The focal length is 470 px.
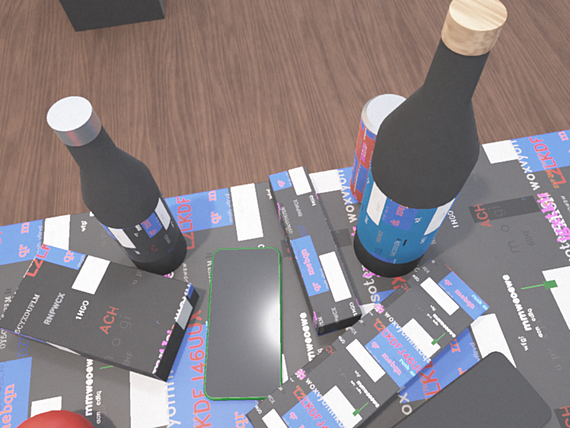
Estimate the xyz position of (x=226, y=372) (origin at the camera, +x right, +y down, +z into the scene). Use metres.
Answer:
(-0.056, 0.151, 0.450)

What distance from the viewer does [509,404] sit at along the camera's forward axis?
0.43m

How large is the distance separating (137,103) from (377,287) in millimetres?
1261

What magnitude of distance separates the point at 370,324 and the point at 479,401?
128mm

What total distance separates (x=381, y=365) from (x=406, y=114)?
21.1 cm

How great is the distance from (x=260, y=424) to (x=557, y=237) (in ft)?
1.23

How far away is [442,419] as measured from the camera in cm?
42.4

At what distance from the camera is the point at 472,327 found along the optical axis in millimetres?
470

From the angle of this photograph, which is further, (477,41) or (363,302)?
(363,302)

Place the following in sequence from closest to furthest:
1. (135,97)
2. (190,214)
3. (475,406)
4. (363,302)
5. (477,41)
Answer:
(477,41) → (475,406) → (363,302) → (190,214) → (135,97)

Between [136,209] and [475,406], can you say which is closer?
[136,209]

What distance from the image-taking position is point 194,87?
1553mm

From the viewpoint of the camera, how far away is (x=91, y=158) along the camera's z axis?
1.116 feet

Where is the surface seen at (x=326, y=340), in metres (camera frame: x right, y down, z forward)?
(0.042, 0.126, 0.469)

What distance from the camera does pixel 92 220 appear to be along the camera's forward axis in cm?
54.4

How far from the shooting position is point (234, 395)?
44.0 centimetres

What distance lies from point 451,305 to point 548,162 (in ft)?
0.85

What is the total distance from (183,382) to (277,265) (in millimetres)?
149

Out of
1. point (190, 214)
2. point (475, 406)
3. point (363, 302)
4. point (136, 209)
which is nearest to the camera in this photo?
point (136, 209)

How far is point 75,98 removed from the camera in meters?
0.33

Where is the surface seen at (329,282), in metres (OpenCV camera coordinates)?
(0.044, 0.066, 0.459)

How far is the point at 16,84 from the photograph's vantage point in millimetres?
1586

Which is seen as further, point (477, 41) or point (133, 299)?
point (133, 299)
